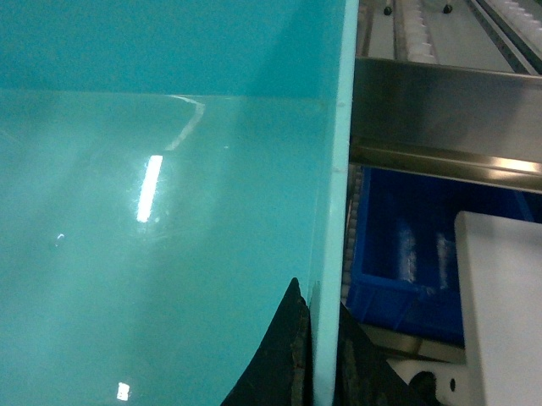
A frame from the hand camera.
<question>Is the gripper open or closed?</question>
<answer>It looks closed on the rim of the teal container, with a dark fingertip on each side.</answer>
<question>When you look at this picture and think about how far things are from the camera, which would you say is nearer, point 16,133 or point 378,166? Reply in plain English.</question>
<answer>Point 16,133 is closer to the camera.</answer>
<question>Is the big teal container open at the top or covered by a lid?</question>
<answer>It is open, with no lid over it.</answer>
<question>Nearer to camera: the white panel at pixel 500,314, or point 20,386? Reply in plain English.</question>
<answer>Point 20,386, it seems.</answer>
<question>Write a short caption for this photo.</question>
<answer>A shiny teal container fills the left side of the view, with dark gripper fingertips at its rim and a metal rail and a darker blue bin to the right.</answer>
